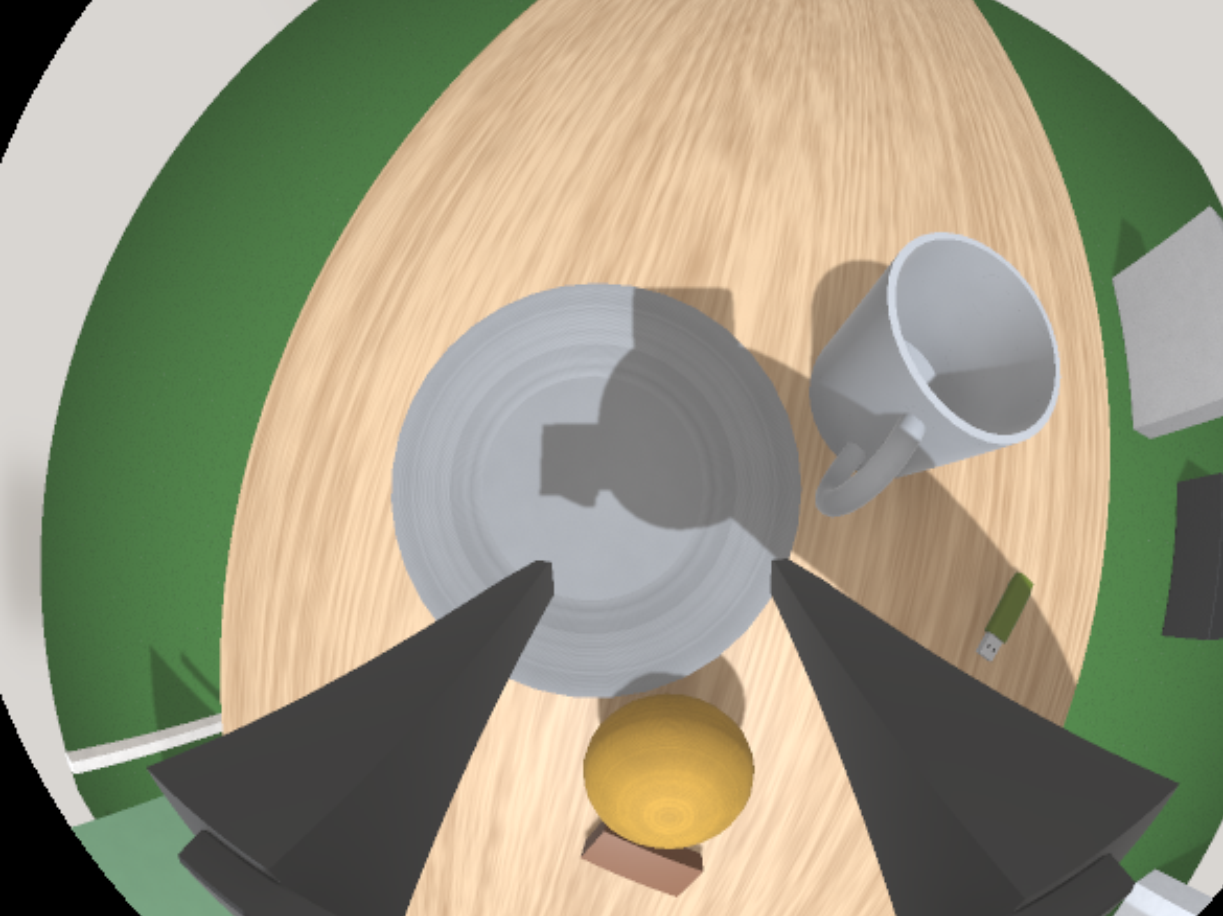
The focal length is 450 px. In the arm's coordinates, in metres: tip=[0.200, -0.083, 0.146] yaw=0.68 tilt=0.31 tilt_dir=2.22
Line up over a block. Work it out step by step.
Block: pixel (642, 860)
Spot straight below the gripper: (663, 561)
Offset right in the picture ~ -0.012 m
Offset up in the picture ~ -0.153 m
Picture right, in the arm's axes = (cos(yaw), sin(yaw)) = (cos(0.68), sin(0.68)) = (0.778, 0.629)
Picture up, in the arm's axes = (-sin(yaw), cos(yaw)) = (-0.629, 0.778)
Move = offset right * picture right + offset up * picture up = -0.012 * (0.778, 0.629) + (-0.153) * (-0.629, 0.778) = (0.087, -0.127) m
Goal = tip + move = (0.200, -0.083) + (0.087, -0.127) = (0.287, -0.210) m
Distance to move = sqrt(0.087**2 + (-0.127)**2) = 0.154 m
Lined up before the move (within 0.02 m)? 0.154 >= 0.02, so no
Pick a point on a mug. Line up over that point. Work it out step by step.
Mug: pixel (958, 352)
Spot straight below the gripper: (663, 561)
Offset right in the picture ~ 0.143 m
Offset up in the picture ~ 0.090 m
Picture right, in the arm's axes = (cos(yaw), sin(yaw)) = (cos(0.68), sin(0.68)) = (0.778, 0.629)
Picture up, in the arm's axes = (-sin(yaw), cos(yaw)) = (-0.629, 0.778)
Move = offset right * picture right + offset up * picture up = 0.143 * (0.778, 0.629) + 0.090 * (-0.629, 0.778) = (0.055, 0.160) m
Goal = tip + move = (0.200, -0.083) + (0.055, 0.160) = (0.255, 0.077) m
Distance to move = sqrt(0.055**2 + 0.160**2) = 0.169 m
Lined up before the move (within 0.02 m)? 0.169 >= 0.02, so no
